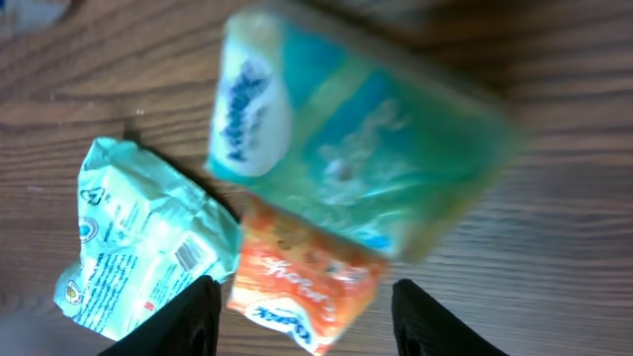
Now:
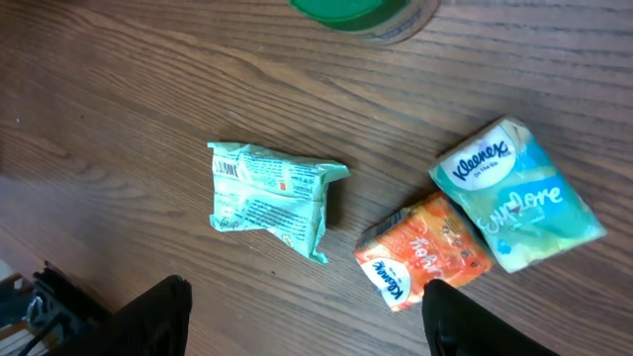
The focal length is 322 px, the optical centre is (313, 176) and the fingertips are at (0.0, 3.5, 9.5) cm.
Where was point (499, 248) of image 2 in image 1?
[371, 242]
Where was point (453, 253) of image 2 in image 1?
[320, 273]
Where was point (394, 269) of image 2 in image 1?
[282, 307]
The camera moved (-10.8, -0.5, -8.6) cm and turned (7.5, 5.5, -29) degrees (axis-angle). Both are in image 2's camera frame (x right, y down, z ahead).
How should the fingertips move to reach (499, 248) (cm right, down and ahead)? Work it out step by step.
Same point in image 1: (371, 242)
Lens distortion: small
Without the rotation = (371, 242) rotated by (-7.5, -5.5, 29) degrees = (291, 298)
Parallax in x = 291 − 499 = -208 px
Pixels from centre = 291 − 313 = -22 px
Depth = (focal length × move right − pixels from centre × move ahead) / parallax = (322 × (-10.8) − (-22) × (-8.6)) / (-208) = (-3477.6 − 189.2) / (-208) = -3666.8 / (-208) = 17.6 cm
Right of the camera = (x − centre x) × depth / focal length = (499 − 313) × 17.6 / 322 = 10.2 cm
Down from the camera = (y − centre y) × depth / focal length = (248 − 176) × 17.6 / 322 = 3.9 cm
From the fingertips = (right, down, depth) − fingertips = (10.2, 3.9, 17.6) − (0.0, 3.5, 9.5) = (10.2, 0.4, 8.1) cm
Would closing now pinch that exact spot? no
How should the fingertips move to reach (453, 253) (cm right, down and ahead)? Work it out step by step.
Same point in image 1: (320, 273)
Lens distortion: small
Without the rotation = (320, 273) rotated by (-7.5, -5.5, 29) degrees = (228, 303)
Parallax in x = 228 − 453 = -225 px
Pixels from centre = 228 − 313 = -85 px
Depth = (focal length × move right − pixels from centre × move ahead) / parallax = (322 × (-10.8) − (-85) × (-8.6)) / (-225) = (-3477.6 − 731) / (-225) = -4208.6 / (-225) = 18.7 cm
Right of the camera = (x − centre x) × depth / focal length = (453 − 313) × 18.7 / 322 = 8.1 cm
Down from the camera = (y − centre y) × depth / focal length = (253 − 176) × 18.7 / 322 = 4.5 cm
From the fingertips = (right, down, depth) − fingertips = (8.1, 4.5, 18.7) − (0.0, 3.5, 9.5) = (8.1, 1.0, 9.2) cm
Would closing now pinch that exact spot? no
